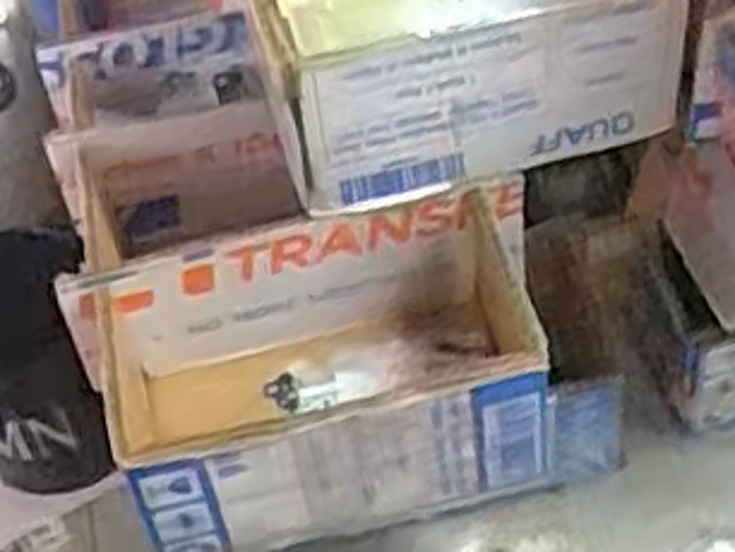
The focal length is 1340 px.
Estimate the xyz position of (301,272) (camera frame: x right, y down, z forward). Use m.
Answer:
(-0.027, -0.002, 0.542)

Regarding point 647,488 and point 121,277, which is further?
point 647,488

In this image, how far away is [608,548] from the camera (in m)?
0.594

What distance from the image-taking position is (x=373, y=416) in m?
0.469

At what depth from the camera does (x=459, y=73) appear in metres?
0.478

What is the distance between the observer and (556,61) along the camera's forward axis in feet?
1.591

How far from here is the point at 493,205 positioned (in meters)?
0.536

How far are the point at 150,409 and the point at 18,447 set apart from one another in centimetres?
7.2

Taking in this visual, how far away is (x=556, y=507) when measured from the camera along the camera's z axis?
0.600 meters

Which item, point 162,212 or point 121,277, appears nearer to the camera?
point 121,277

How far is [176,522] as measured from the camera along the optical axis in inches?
19.08

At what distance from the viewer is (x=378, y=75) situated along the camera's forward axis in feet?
1.532

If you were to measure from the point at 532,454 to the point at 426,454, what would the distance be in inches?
1.65

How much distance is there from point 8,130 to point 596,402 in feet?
0.990

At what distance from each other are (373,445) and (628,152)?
187mm

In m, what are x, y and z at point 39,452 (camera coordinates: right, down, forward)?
(-0.150, 0.080, 0.623)

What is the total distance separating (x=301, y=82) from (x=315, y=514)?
158 millimetres

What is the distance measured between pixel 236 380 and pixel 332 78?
0.544ft

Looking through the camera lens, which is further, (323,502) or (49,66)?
(49,66)

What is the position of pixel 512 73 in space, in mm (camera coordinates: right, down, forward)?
(53, -74, 485)

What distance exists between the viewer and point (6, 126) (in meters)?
0.635
